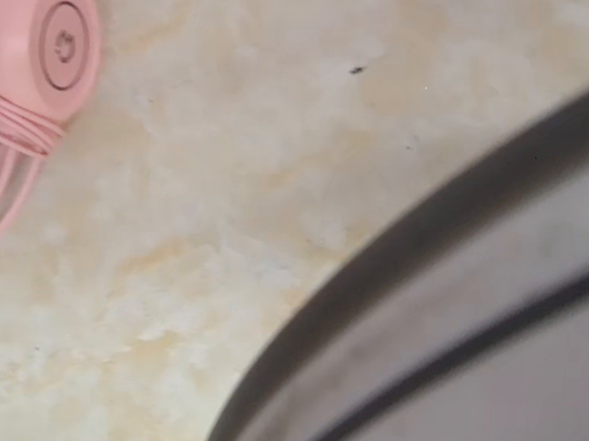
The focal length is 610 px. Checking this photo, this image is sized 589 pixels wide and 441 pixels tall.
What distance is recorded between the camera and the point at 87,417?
380 millimetres

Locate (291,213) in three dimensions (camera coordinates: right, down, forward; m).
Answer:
(-0.004, -0.006, 0.397)

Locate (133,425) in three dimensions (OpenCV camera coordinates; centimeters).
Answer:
(-10.3, 12.0, 37.8)

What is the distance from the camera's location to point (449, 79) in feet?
1.339

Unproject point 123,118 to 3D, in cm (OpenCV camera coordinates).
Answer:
(-12.0, -6.7, 41.1)

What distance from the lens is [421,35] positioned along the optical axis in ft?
1.357

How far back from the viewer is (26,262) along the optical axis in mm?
396

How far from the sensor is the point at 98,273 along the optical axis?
15.52 inches

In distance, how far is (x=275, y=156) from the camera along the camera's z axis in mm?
403

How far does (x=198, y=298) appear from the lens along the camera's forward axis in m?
0.390

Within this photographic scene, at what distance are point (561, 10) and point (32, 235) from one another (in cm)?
37.3

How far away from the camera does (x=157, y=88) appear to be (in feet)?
1.357

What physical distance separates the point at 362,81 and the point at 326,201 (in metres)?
0.079

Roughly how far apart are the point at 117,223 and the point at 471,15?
265 millimetres

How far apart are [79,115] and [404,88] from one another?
221 mm

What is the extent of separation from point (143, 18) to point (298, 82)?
0.120 m

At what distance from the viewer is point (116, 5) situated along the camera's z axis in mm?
425
